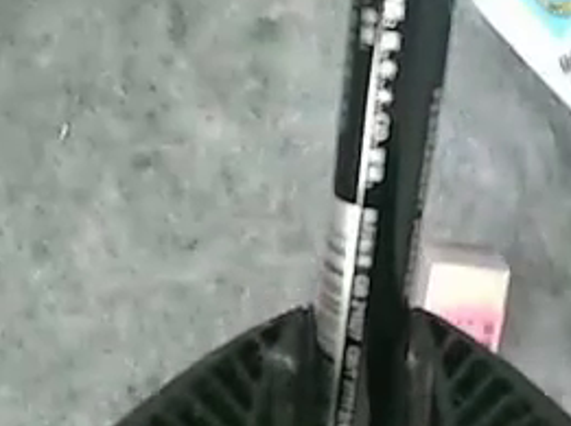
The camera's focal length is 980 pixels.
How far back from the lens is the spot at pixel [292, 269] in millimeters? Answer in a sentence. The camera sees the spot at pixel [292, 269] at a depth of 203 millimetres.
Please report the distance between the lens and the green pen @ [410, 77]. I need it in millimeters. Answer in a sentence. From where the picture was taken, the green pen @ [410, 77] is about 110 millimetres away.
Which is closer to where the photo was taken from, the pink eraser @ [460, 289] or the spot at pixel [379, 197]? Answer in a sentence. In this photo, of the pink eraser @ [460, 289] and the spot at pixel [379, 197], the one closer to the camera is the spot at pixel [379, 197].
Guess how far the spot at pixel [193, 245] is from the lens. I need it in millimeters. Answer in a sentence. The camera is separated from the spot at pixel [193, 245] by 203 millimetres.
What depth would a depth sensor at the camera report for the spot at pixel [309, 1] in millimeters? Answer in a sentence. The z-distance from the camera to the spot at pixel [309, 1] is 191 millimetres.
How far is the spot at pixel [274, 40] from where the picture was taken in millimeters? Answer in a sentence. Seen from the camera, the spot at pixel [274, 40] lies at a depth of 193 millimetres.
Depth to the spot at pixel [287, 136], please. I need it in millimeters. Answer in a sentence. Relative to the camera, the spot at pixel [287, 136] sits at a depth of 197 millimetres.
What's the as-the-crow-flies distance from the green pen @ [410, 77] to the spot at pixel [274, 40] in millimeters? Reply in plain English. Straight-line distance, the green pen @ [410, 77] to the spot at pixel [274, 40]: 86 millimetres.
